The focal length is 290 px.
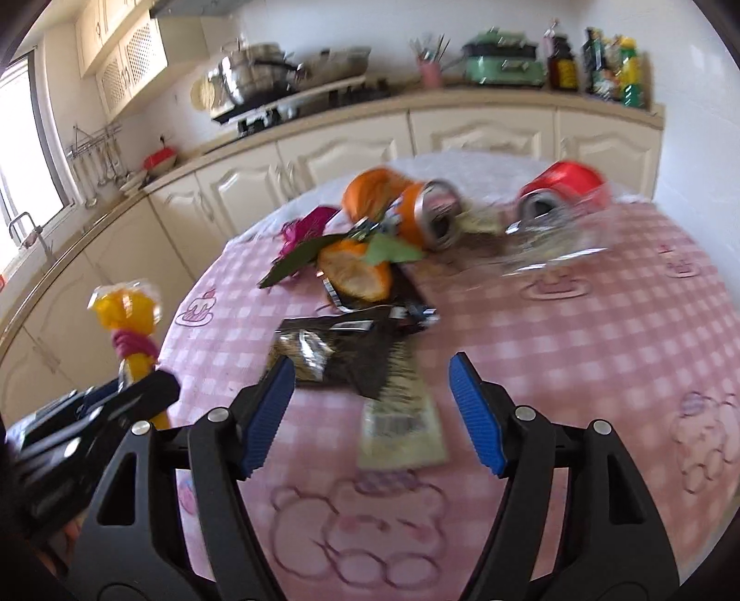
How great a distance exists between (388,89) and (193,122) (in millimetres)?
1279

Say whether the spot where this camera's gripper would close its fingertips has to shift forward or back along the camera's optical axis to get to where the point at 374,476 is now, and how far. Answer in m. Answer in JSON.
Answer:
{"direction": "back", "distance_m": 0.020}

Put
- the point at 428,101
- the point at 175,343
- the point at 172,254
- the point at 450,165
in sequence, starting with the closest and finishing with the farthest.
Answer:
the point at 175,343 → the point at 450,165 → the point at 428,101 → the point at 172,254

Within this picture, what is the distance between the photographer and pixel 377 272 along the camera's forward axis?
158 mm

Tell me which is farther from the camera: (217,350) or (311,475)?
(217,350)

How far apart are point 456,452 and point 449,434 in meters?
0.01

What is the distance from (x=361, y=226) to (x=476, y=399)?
0.15m

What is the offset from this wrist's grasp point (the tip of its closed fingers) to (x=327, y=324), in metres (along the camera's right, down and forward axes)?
(-0.028, -0.013, 0.038)

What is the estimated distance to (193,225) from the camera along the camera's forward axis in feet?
3.55

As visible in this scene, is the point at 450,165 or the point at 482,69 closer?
the point at 450,165

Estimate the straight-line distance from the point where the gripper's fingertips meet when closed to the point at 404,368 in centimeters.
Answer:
2.9

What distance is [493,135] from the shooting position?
63.4 centimetres

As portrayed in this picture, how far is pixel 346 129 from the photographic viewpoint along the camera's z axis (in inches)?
28.01

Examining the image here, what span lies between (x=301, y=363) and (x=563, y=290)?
0.18 m

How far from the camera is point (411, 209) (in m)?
0.20

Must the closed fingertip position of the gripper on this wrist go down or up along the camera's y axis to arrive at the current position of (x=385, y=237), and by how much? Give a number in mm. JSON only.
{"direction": "up", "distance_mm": 62}

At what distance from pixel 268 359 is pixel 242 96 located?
116.7 cm

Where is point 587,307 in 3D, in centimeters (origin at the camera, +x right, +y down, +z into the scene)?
(14.3, 1.5, 15.0)

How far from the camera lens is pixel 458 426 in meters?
0.12

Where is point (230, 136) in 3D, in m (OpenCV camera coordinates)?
(-0.780, -0.818, 1.282)

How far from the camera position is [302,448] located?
0.13 metres

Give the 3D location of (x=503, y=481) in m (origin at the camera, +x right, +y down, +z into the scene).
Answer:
(0.058, 0.086, 0.093)

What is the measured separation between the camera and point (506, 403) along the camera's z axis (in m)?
0.08

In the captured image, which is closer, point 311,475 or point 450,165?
point 311,475

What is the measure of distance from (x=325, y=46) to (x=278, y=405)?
1419mm

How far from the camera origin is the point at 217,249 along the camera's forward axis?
1149mm

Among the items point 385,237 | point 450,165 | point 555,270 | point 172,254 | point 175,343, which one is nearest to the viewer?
point 385,237
